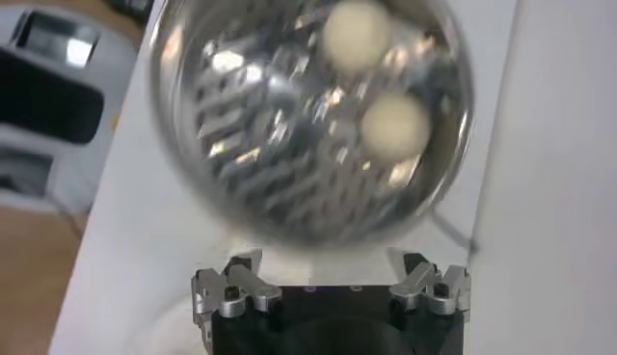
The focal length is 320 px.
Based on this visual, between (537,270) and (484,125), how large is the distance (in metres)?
0.28

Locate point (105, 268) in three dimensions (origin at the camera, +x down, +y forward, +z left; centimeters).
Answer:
(11.7, 43.1, 28.1)

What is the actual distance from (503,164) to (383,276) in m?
0.30

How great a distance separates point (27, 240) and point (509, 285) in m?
1.46

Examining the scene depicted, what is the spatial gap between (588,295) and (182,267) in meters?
0.72

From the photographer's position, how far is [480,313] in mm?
544

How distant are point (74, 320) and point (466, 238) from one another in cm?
60.4

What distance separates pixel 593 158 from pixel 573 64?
0.18 m

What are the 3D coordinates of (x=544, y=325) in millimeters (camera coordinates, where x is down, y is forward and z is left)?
(256, 567, -421)

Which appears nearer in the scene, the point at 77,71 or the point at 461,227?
the point at 461,227

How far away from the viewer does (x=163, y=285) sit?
1.457ft

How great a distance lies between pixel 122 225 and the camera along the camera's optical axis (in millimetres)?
438

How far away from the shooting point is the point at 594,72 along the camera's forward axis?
593 millimetres

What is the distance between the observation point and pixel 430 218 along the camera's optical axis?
21.01 inches

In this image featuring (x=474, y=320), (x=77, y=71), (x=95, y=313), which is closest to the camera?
(x=95, y=313)

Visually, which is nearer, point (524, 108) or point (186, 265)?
point (186, 265)

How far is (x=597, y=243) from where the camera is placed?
0.60 metres

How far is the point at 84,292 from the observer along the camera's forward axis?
1.392 ft

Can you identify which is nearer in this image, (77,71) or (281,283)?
(281,283)

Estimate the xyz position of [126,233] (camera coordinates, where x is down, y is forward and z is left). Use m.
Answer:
(0.070, 0.439, 0.256)

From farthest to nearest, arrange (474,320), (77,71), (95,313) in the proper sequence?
(77,71) > (474,320) > (95,313)

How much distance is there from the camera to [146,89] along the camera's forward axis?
456mm

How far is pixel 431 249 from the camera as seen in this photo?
1.743ft
